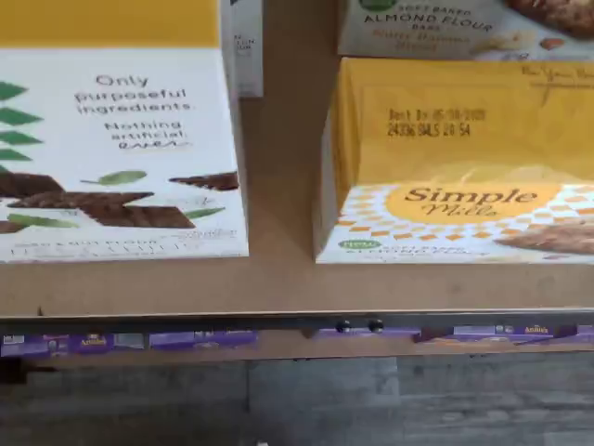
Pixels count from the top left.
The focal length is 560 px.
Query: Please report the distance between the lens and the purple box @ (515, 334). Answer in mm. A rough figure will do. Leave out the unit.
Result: 766
